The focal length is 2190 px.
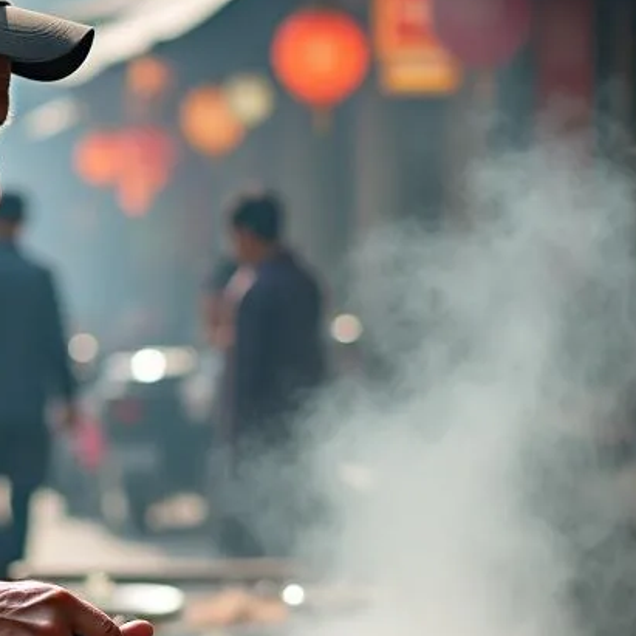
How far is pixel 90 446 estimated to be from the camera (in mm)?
21265

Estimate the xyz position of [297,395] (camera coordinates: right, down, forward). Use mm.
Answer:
(-115, 442, 12471)

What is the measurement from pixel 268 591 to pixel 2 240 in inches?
227

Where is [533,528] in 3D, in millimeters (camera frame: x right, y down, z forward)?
(1003, 981, 10196)

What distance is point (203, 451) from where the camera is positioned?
20.0 metres

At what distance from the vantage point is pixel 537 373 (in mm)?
12118

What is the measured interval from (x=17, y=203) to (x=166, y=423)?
22.3 ft

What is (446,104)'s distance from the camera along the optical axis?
735 inches

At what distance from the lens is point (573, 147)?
14.1m

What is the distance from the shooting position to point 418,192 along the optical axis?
63.2 feet

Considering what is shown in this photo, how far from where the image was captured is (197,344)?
29133 mm

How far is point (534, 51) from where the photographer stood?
577 inches

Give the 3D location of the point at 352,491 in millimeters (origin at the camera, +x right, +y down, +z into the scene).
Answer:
(180, 916, 11537)

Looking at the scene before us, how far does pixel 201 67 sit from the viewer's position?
23.4m
